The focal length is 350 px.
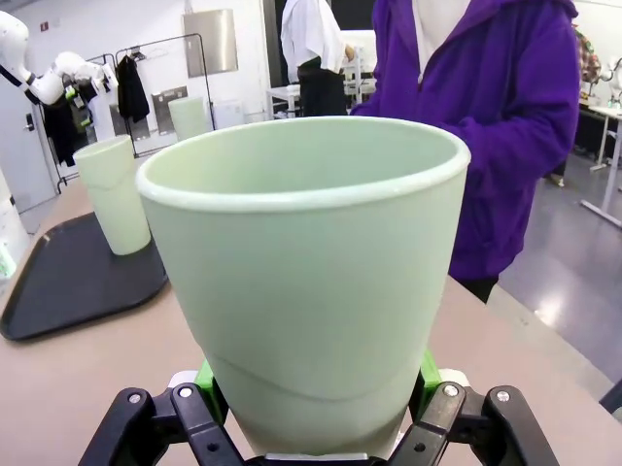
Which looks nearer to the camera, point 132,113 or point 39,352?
point 39,352

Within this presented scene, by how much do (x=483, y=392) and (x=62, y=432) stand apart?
0.354 meters

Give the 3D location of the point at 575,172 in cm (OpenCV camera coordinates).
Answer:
(292.8, -78.5, 316.1)

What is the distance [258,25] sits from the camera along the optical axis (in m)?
3.743

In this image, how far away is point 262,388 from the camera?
8.0cm

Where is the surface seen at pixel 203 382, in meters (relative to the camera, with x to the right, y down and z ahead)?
(-0.036, 0.046, 0.104)

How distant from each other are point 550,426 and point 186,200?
0.283 metres

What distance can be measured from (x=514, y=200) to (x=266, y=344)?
23.71 inches

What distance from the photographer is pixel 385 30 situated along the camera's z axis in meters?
0.621

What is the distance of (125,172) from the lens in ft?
1.359

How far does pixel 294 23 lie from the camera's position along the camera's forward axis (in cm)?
206.8

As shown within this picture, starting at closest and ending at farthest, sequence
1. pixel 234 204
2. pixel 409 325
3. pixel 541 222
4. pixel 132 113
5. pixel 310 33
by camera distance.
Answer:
pixel 234 204, pixel 409 325, pixel 310 33, pixel 541 222, pixel 132 113

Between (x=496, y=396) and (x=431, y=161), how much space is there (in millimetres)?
71

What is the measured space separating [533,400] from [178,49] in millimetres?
4303

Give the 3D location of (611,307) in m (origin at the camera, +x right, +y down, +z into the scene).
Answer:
(1.644, 0.363, 1.440)

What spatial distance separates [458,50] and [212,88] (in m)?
3.913

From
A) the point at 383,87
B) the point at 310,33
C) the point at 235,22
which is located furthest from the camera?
the point at 235,22

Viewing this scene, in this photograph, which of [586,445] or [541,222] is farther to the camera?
[541,222]

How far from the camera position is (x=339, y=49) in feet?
6.594

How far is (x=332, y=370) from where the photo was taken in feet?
0.241

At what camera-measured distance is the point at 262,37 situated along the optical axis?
382.5cm

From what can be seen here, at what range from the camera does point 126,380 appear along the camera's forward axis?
0.272m

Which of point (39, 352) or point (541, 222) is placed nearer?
point (39, 352)
